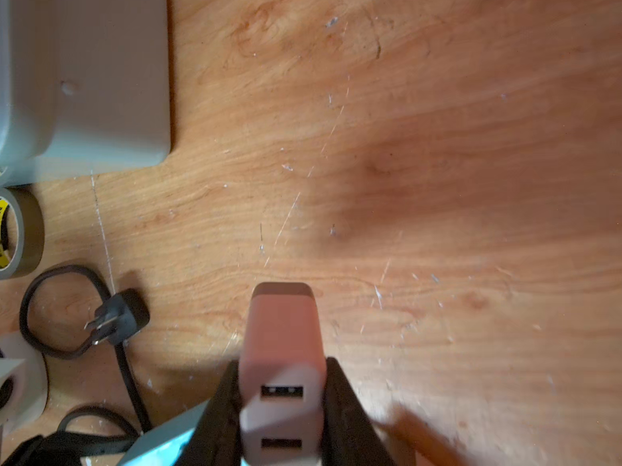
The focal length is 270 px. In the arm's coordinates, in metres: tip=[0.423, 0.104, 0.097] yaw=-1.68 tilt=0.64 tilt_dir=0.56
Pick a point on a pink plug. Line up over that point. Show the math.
Pink plug: pixel (282, 331)
Spot straight below the gripper: (283, 373)
Offset right in the image ≈ 0.006 m
Offset up in the image ≈ 0.019 m
Image right, in the arm's axes = (cos(yaw), sin(yaw)) = (cos(-1.68), sin(-1.68)) = (-0.109, -0.994)
Image up, in the arm's axes = (-sin(yaw), cos(yaw)) = (0.994, -0.109)
Move = offset right × image right + offset up × image up = 0.006 × (-0.109, -0.994) + 0.019 × (0.994, -0.109) = (0.018, -0.008) m
Goal = tip + move = (0.423, 0.104) + (0.018, -0.008) = (0.441, 0.096) m
Distance to move = √(0.018² + (-0.008)²) = 0.01970 m
Lined up before moving (within 0.02 m)? 0.01970 < 0.02, so yes
